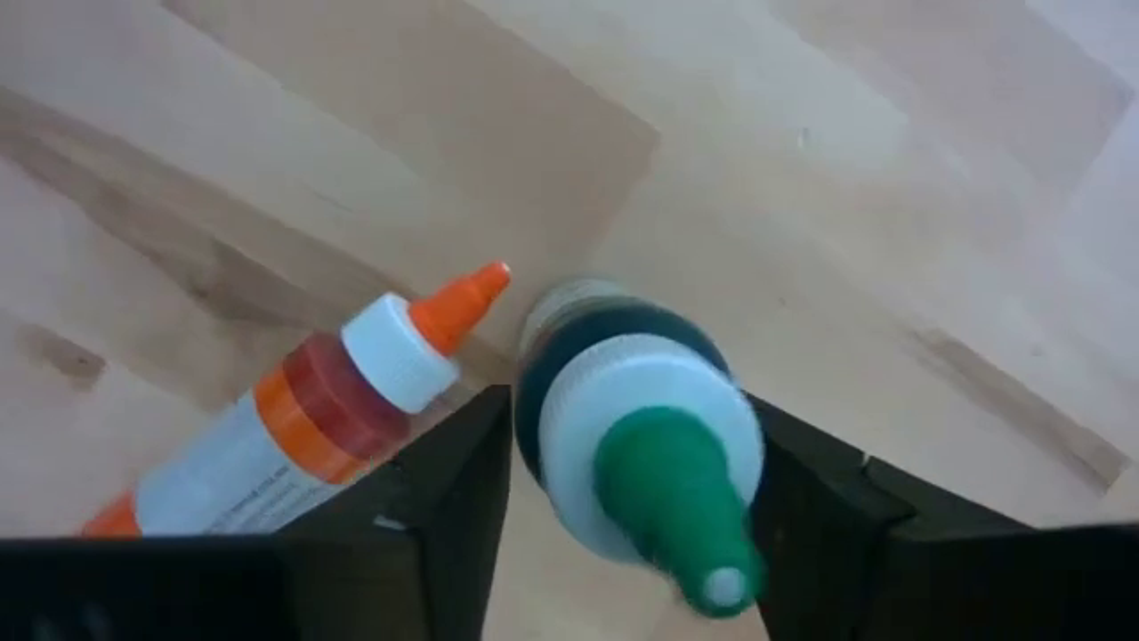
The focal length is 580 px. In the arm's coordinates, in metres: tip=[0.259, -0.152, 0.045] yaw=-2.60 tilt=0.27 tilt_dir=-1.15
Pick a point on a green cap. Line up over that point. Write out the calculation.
Green cap: pixel (666, 490)
Going straight down, the gripper lands at: (623, 417)
Error right in the image ≈ -0.001 m
Error up in the image ≈ 0.004 m
Image right, in the arm's axes = (cos(yaw), sin(yaw)) = (cos(-2.60), sin(-2.60)) = (-0.857, -0.516)
Image up, in the arm's axes = (-sin(yaw), cos(yaw)) = (0.516, -0.857)
Move = error right × image right + error up × image up = -0.001 × (-0.857, -0.516) + 0.004 × (0.516, -0.857) = (0.003, -0.003) m
Goal = tip + move = (0.259, -0.152) + (0.003, -0.003) = (0.262, -0.155) m
Length of the move = √(0.003² + (-0.003)²) = 0.004 m
Already lined up (within 0.02 m)? 0.004 < 0.02, so yes
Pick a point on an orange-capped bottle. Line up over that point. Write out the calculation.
Orange-capped bottle: pixel (314, 426)
Going straight down, the gripper lands at: (623, 417)
Error right in the image ≈ -0.065 m
Error up in the image ≈ -0.007 m
Image right, in the arm's axes = (cos(yaw), sin(yaw)) = (cos(-2.60), sin(-2.60)) = (-0.857, -0.516)
Image up, in the arm's axes = (-sin(yaw), cos(yaw)) = (0.516, -0.857)
Move = error right × image right + error up × image up = -0.065 × (-0.857, -0.516) + (-0.007) × (0.516, -0.857) = (0.052, 0.040) m
Goal = tip + move = (0.259, -0.152) + (0.052, 0.040) = (0.311, -0.112) m
Length of the move = √(0.052² + 0.040²) = 0.066 m
Already lined up (within 0.02 m)? 0.066 ≥ 0.02, so no
